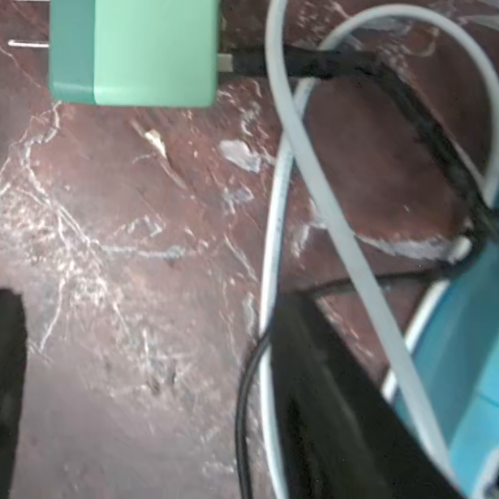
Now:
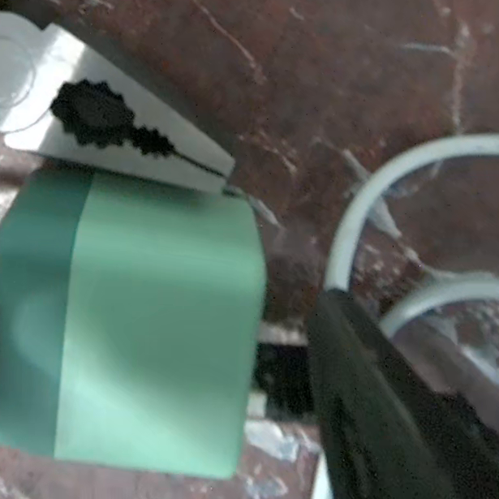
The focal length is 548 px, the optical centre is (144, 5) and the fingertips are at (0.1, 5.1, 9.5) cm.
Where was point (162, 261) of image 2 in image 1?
out of view
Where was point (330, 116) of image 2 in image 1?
out of view
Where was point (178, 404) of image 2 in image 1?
[171, 50]
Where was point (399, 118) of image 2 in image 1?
out of view
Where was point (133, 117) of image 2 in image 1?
out of view
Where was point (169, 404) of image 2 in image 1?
[165, 51]
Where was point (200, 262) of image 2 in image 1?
out of view
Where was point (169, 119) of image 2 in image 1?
out of view
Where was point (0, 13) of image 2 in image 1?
out of view
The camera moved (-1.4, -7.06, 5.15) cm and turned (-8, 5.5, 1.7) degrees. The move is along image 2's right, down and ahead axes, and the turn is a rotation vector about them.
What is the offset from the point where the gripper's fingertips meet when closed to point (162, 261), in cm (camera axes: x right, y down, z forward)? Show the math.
Same point in image 1: out of view, so can't triangulate
Depth by eye ≈ 8.9 cm
Right of the camera ≈ 0.3 cm
Down from the camera ≈ 3.9 cm
From the fingertips = (right, down, depth) - fingertips = (0.3, 3.9, 8.9) - (0.1, 5.1, 9.5) = (0.2, -1.2, -0.6) cm
Would closing now pinch that exact spot? maybe
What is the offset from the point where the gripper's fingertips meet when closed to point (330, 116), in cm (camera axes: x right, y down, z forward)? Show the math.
Same point in image 1: out of view, so can't triangulate
Depth by eye ≈ 10.9 cm
Right of the camera = (x - centre x) × depth / focal length = (330 - 144) × 10.9 / 548 = 3.7 cm
Down from the camera = (y - centre y) × depth / focal length = (116 - 5) × 10.9 / 548 = 2.2 cm
From the fingertips = (right, down, depth) - fingertips = (3.7, 2.2, 10.9) - (0.1, 5.1, 9.5) = (3.6, -2.9, 1.4) cm
Would closing now pinch that exact spot? no
